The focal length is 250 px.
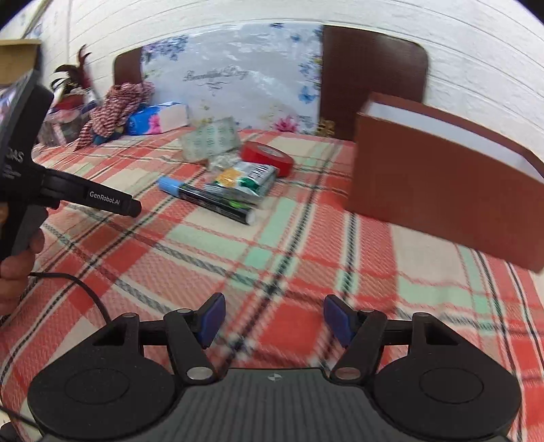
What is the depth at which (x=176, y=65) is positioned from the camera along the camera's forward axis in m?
0.473

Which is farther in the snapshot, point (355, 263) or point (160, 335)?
point (355, 263)

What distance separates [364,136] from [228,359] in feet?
0.663

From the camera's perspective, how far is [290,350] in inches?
5.35

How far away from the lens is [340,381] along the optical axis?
0.054m

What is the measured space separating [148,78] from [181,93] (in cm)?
13.2

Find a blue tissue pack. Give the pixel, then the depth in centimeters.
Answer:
[158, 119], 47.3 centimeters

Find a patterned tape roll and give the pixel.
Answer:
[283,163]

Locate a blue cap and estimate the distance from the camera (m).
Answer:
[169, 186], 0.267 m

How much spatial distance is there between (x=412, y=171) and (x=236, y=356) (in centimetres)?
20.4

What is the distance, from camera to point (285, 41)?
0.385 m

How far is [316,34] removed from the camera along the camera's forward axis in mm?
359

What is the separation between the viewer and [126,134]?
0.521 m

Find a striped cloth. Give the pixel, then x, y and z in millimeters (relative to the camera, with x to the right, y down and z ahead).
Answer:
(117,105), at (-374, -313, 448)

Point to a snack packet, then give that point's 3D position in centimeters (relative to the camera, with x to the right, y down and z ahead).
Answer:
(245, 182), at (-3.2, -5.7, 25.4)

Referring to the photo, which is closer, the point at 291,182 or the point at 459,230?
the point at 459,230

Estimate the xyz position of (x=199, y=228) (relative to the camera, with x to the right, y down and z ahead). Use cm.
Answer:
(-7.1, -0.9, 22.5)

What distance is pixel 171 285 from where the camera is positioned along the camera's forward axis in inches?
6.69

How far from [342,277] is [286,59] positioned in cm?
44.4

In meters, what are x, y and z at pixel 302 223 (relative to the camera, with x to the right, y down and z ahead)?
(0.024, -0.014, 0.238)

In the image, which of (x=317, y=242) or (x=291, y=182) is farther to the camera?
(x=291, y=182)

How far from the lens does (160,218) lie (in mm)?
235

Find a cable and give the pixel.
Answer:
(94, 295)
